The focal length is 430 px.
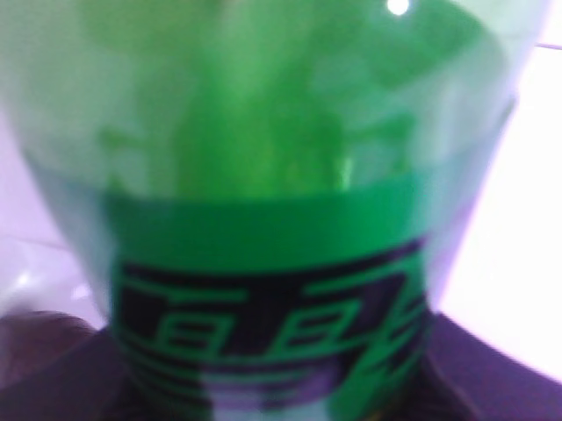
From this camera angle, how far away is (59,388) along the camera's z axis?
0.063m

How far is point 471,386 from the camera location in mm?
62

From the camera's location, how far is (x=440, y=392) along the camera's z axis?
0.060 meters

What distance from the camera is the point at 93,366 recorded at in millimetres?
69

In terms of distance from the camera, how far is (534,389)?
0.060 metres

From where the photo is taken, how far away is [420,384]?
6.5cm

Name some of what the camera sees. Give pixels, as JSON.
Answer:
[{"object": "green label", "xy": [264, 290]}]

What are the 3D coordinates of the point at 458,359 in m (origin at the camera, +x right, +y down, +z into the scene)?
(0.028, 0.026, 0.070)

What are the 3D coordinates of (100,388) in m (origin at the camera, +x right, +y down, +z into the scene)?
(-0.026, 0.028, 0.062)

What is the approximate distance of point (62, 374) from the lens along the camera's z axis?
0.067m

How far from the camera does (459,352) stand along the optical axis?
0.072 m
